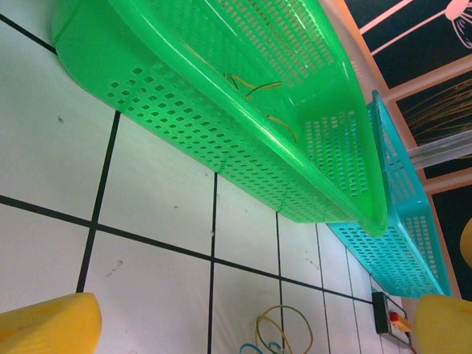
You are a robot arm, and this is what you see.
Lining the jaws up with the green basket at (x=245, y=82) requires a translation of 0.010 m left and 0.024 m up.
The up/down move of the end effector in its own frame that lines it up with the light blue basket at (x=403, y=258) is 0.220 m down.
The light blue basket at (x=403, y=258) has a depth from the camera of 0.466 m.
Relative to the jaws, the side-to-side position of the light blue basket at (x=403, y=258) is 0.218 m right.
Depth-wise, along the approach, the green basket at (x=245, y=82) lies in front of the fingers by 0.315 m.
